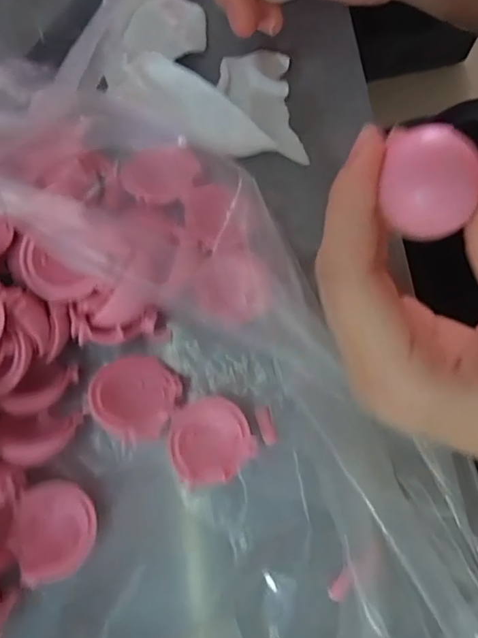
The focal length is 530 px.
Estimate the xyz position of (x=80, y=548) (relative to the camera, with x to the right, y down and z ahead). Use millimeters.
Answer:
(-53, 77, 200)

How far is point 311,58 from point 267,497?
0.19 metres

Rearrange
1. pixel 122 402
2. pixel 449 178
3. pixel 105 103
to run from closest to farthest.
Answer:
pixel 449 178 → pixel 122 402 → pixel 105 103

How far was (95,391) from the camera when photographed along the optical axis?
0.629ft

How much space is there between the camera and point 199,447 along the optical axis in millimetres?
201

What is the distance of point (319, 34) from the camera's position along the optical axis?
232 millimetres

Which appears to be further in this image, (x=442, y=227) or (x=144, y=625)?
(x=144, y=625)

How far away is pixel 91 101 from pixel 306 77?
9.6 centimetres

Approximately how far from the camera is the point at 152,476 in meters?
0.21

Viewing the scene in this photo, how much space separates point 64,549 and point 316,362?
4.31 inches

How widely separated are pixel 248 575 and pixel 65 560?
6.3 centimetres

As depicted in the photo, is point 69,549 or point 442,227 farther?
point 69,549

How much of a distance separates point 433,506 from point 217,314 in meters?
0.11

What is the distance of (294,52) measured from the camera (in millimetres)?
230

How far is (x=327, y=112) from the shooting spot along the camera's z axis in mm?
232

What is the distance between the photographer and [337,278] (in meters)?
0.15

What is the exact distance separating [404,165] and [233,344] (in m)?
0.10

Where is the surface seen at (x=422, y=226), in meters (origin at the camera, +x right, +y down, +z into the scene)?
(0.050, -0.026, 0.138)

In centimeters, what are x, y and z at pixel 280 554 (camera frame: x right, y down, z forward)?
(1.6, 8.2, 20.1)

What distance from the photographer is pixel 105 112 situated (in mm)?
217

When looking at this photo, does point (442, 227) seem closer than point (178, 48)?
Yes

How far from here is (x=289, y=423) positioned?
20.7 centimetres

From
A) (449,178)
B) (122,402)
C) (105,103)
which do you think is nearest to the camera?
(449,178)
